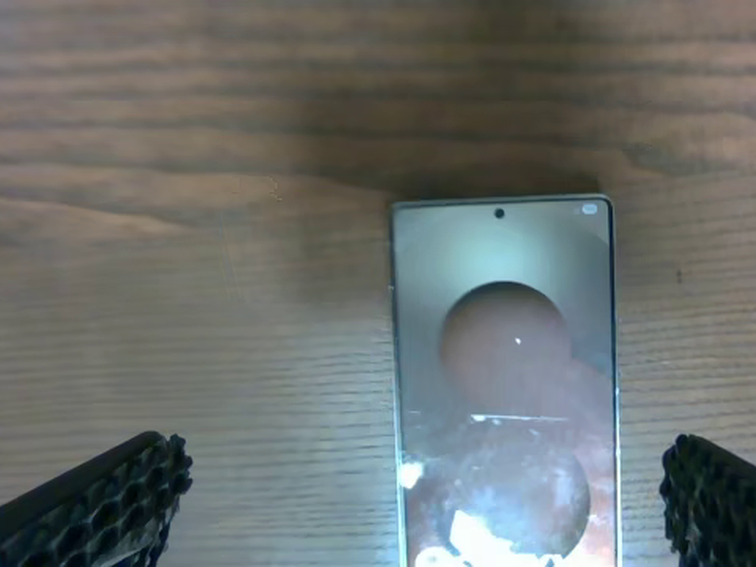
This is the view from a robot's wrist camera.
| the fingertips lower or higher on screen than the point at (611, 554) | higher |
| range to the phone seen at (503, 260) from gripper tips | 9.3 centimetres |
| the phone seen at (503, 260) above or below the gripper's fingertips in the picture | above |
